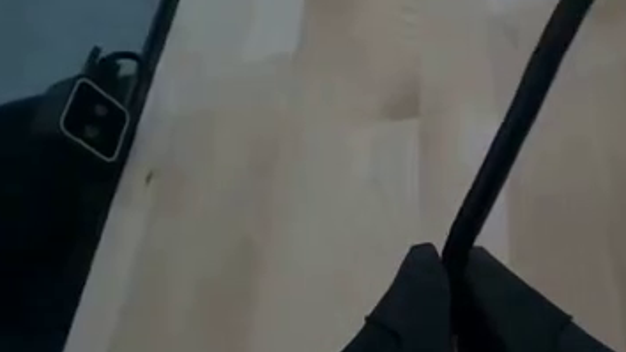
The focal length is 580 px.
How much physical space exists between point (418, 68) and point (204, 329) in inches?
7.42

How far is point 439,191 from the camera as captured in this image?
0.286 metres

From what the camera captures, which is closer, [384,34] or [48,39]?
[384,34]

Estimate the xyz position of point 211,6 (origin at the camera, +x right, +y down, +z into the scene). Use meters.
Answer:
(-0.079, -0.134, 0.470)

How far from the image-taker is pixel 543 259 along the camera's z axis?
244mm

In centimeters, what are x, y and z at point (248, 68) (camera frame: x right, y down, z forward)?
(-4.3, -7.4, 40.8)

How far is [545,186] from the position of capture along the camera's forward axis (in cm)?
26.2

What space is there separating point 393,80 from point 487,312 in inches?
11.01

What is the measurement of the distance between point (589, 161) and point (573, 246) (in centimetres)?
4.5

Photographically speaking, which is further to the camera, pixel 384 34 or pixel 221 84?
pixel 221 84

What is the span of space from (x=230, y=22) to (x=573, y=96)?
0.265m

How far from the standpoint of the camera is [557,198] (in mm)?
256

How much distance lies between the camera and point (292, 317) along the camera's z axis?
28.5 centimetres

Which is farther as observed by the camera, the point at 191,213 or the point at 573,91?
the point at 191,213

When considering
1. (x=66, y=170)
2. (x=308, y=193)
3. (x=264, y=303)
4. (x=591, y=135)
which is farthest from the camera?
(x=66, y=170)

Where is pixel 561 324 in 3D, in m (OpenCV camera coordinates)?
(0.031, 0.019, 0.069)

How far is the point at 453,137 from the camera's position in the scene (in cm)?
30.1

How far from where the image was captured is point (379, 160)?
1.034ft

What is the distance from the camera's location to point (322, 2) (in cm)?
41.3

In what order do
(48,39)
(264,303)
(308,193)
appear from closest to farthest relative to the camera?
(264,303) < (308,193) < (48,39)

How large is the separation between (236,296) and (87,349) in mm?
91

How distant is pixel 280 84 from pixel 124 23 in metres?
1.849

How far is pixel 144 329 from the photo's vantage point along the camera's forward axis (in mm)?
323
